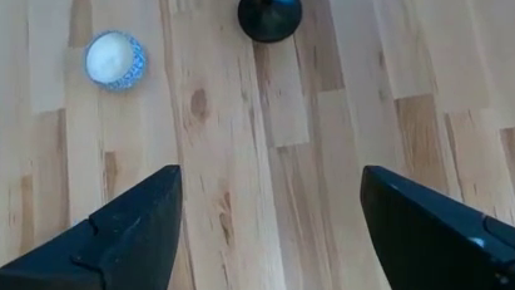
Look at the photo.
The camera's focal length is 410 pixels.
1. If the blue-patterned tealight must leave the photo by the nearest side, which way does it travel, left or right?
left
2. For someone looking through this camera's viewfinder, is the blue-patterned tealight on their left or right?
left
